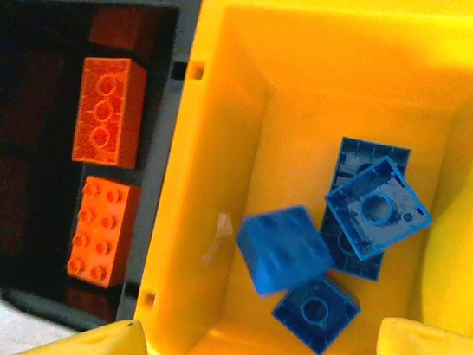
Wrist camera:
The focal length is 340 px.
Which way the blue brick seen at [377, 209] moves to reach the yellow container seen at [288, 77], left or right in the image: left.
From the camera's view, the hand is located, with respect to the blue lego seen at [285, 251], on the left.
The vertical direction in the image that takes the gripper away from the yellow container seen at [288, 77] is down.
